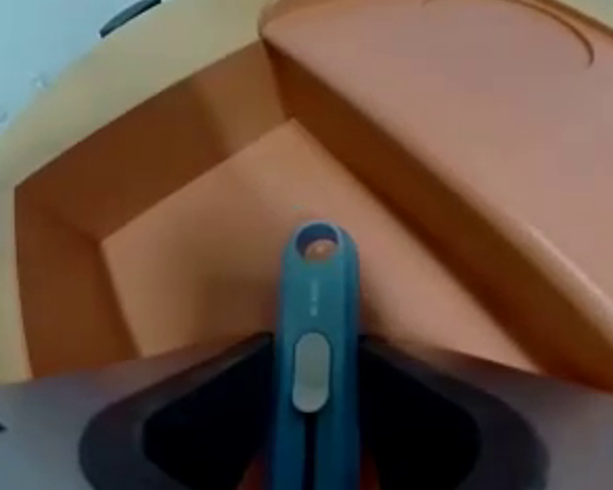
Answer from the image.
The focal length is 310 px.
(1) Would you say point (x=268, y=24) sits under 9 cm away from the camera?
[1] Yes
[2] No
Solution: 2
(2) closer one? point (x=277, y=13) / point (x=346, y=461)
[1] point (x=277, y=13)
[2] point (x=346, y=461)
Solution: 2
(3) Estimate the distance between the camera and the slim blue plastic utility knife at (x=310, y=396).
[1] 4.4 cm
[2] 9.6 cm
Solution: 2
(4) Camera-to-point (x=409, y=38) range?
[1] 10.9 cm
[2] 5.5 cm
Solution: 1
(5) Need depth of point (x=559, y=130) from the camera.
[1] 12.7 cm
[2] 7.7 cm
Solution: 2
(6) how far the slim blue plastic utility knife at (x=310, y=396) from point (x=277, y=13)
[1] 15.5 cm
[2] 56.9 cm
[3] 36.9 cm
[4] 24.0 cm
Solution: 1
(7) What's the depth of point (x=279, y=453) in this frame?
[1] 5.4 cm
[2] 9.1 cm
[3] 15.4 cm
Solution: 2
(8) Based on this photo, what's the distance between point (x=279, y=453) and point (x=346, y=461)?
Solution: 2.0 cm
